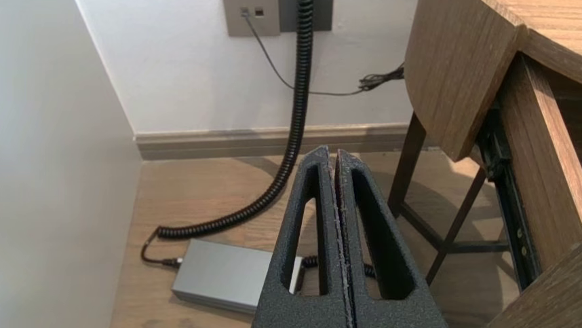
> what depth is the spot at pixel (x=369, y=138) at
93.7 centimeters
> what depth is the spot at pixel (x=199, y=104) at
85.1 centimeters
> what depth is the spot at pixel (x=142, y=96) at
82.7 centimeters
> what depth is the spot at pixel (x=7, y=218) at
47.8 centimeters
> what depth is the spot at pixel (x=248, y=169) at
94.2 centimeters
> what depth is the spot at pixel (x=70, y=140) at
63.4 centimeters
